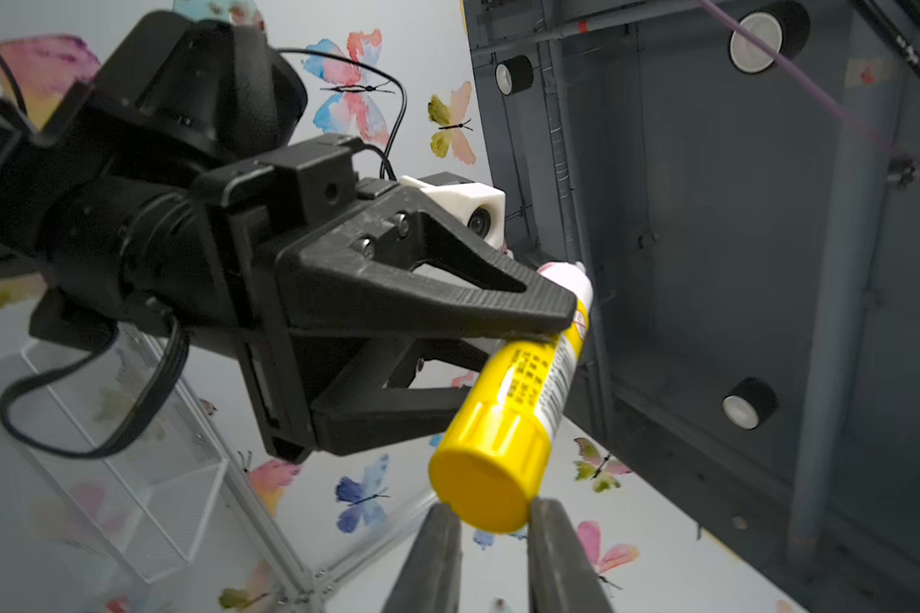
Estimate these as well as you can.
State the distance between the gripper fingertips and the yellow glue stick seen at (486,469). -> The straight-line distance between the gripper tips and the yellow glue stick seen at (486,469) is 15 mm.
